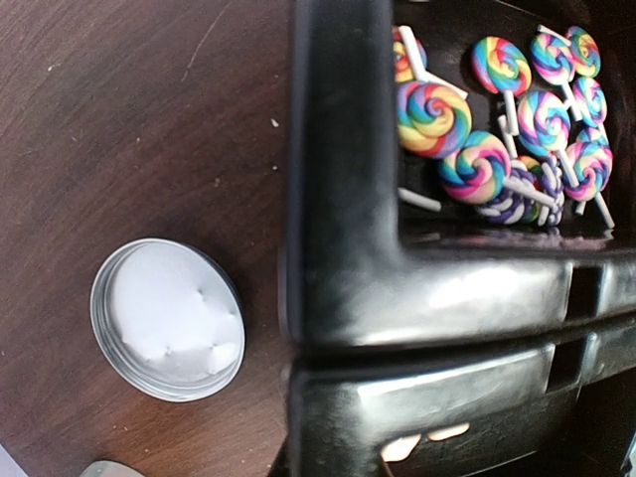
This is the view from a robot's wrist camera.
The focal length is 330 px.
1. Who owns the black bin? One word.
Unknown
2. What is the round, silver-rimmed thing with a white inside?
It looks like a shallow metal lid.
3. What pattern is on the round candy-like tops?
They have multicolored swirls.
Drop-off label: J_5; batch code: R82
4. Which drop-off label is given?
The label is J_5
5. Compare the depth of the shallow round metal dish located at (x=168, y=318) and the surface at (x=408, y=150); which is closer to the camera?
The shallow round metal dish located at (x=168, y=318) and the surface at (x=408, y=150) differ in depth, and the closer of them is the surface at (x=408, y=150).
